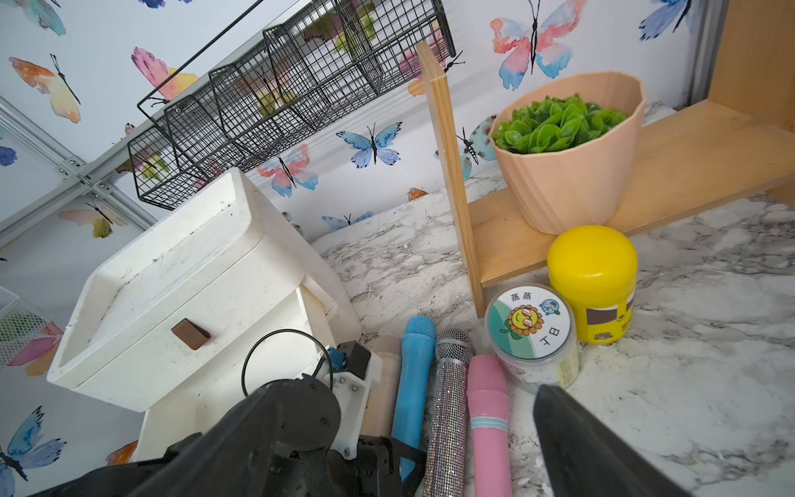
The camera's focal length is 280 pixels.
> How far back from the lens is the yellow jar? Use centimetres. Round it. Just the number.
26
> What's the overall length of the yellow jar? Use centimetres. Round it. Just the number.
12
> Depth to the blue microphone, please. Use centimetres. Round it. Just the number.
37
